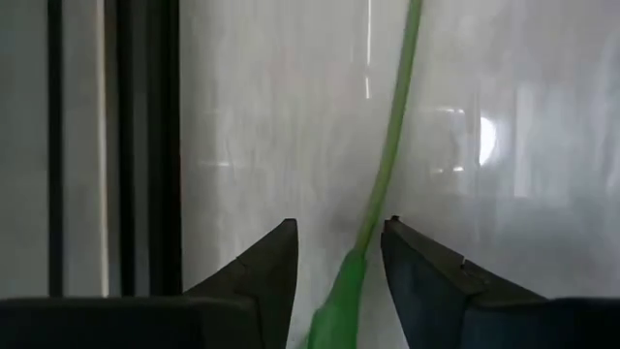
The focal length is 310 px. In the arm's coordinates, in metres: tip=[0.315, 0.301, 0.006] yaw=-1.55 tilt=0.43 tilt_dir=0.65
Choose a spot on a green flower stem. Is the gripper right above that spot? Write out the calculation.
Green flower stem: at (387, 165)
Going straight down, the gripper lands at: (346, 227)
Offset right in the picture ≈ 0.015 m
Offset up in the picture ≈ 0.024 m
Picture right, in the arm's axes = (cos(yaw), sin(yaw)) = (cos(-1.55), sin(-1.55)) = (0.021, -1.000)
Picture up, in the arm's axes = (-sin(yaw), cos(yaw)) = (1.000, 0.021)
Move = offset right * picture right + offset up * picture up = 0.015 * (0.021, -1.000) + 0.024 * (1.000, 0.021) = (0.024, -0.014) m
Target = tip + move = (0.315, 0.301) + (0.024, -0.014) = (0.339, 0.287) m
Distance to move = sqrt(0.024^2 + (-0.014)^2) = 0.028 m
Lined up (within 0.02 m)? 0.028 >= 0.02, so no
